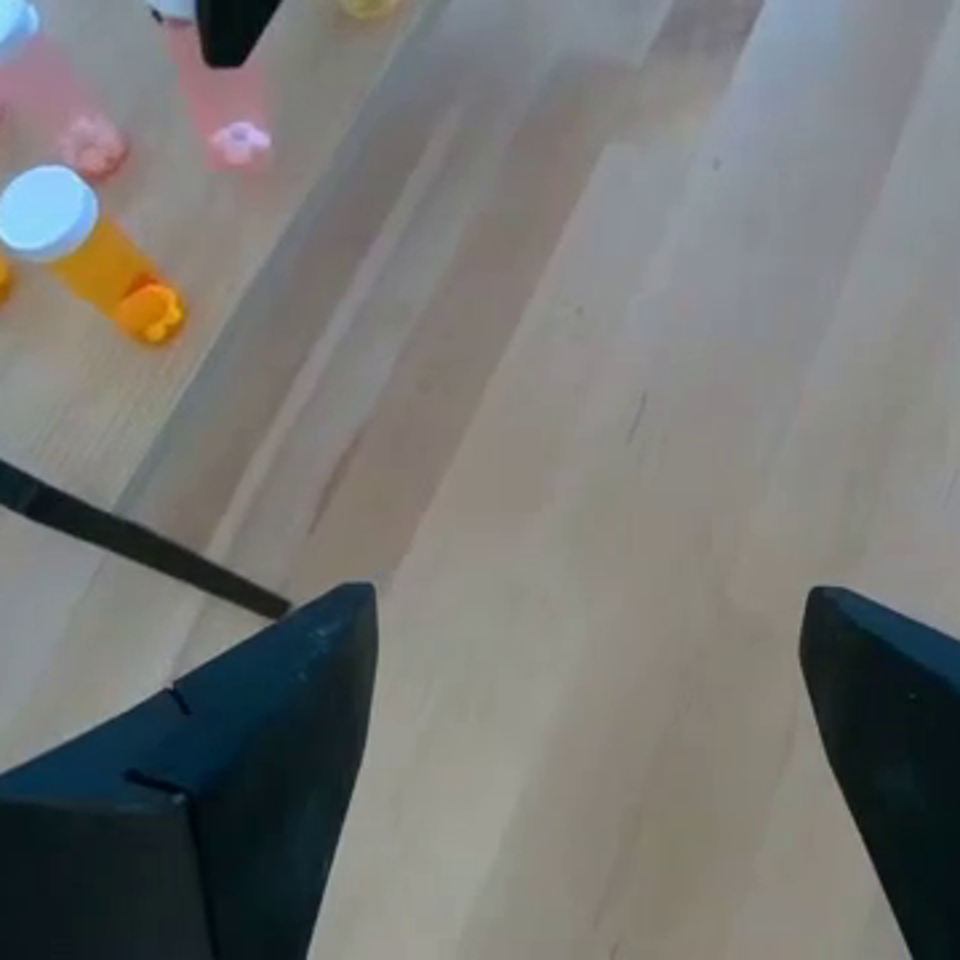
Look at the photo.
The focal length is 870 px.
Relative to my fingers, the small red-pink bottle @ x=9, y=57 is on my left.
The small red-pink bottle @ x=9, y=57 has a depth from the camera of 25.9 centimeters.
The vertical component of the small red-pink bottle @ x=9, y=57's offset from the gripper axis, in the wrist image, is 9.0 centimeters up.
